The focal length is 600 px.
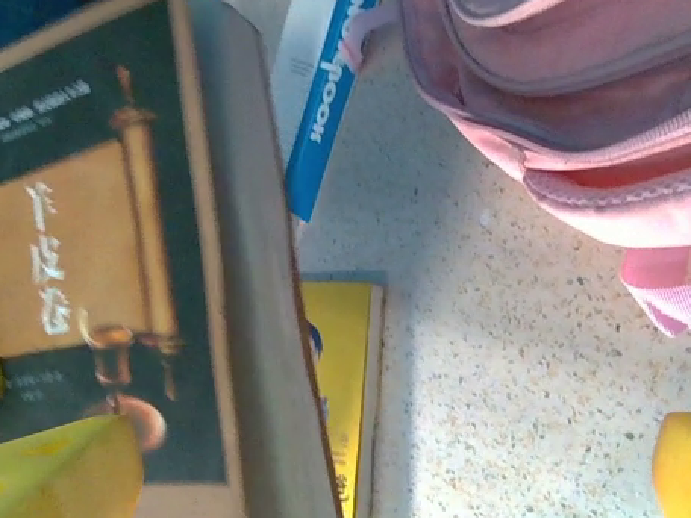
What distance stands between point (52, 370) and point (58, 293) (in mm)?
25

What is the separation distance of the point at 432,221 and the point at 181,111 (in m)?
0.232

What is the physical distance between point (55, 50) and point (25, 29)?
564 millimetres

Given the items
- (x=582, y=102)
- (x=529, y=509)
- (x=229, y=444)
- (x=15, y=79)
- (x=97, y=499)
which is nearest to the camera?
(x=97, y=499)

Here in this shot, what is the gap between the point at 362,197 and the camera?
1.431 feet

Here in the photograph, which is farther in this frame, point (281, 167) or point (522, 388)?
point (522, 388)

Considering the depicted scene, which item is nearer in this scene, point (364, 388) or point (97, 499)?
point (97, 499)

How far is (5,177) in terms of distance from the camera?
204 mm

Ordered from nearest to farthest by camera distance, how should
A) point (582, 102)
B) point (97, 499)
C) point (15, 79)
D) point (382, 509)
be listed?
point (97, 499)
point (15, 79)
point (582, 102)
point (382, 509)

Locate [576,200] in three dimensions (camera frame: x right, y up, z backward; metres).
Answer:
(0.089, 0.022, -0.221)

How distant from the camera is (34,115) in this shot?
0.644ft

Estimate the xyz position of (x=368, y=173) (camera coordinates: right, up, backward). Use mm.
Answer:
(18, 63, -433)

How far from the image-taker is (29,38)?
0.647ft

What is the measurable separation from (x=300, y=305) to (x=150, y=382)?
0.157 feet

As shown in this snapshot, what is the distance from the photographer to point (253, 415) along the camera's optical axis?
0.538 ft

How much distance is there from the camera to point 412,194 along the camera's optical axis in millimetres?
393

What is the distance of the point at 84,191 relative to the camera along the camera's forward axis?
0.187m

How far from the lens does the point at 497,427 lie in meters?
0.321

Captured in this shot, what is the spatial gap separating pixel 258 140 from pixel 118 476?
0.106m

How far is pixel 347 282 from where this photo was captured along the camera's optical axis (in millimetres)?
421

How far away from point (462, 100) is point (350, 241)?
17.2 centimetres

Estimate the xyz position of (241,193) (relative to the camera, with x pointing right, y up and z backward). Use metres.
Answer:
(-0.029, 0.019, -0.168)

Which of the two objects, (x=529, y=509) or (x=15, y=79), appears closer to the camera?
(x=15, y=79)
